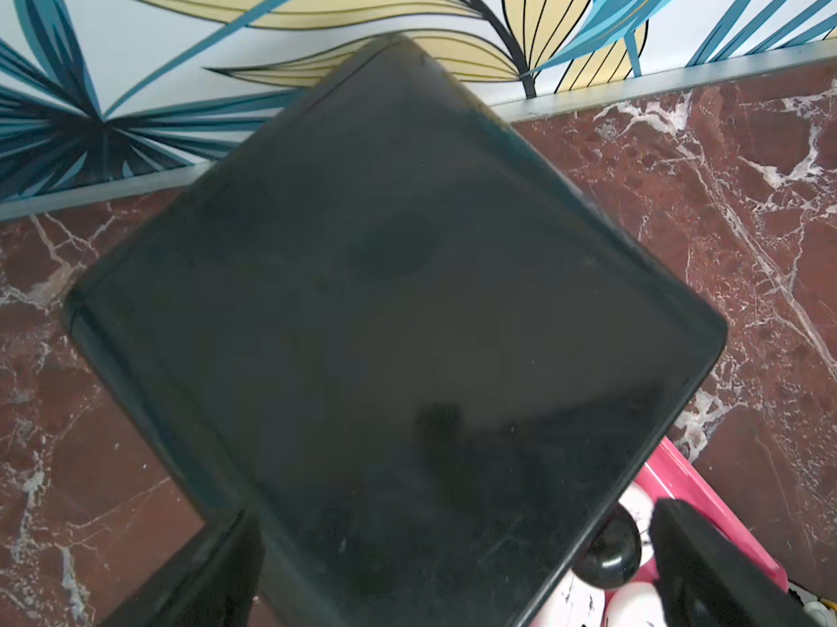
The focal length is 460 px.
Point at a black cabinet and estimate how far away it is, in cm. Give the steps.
Pixel: (402, 312)
Opposite edges: (238, 148), (572, 556)
Apparent size = sqrt((572 - 238)^2 + (556 - 148)^2) = 527 px
Physical size ≈ 19.0 cm
Depth = focal length * physical size / apparent size = 460 * 19.0 / 527 = 16.6 cm
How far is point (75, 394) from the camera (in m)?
0.33
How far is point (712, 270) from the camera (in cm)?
38.0
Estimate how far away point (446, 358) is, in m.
0.17
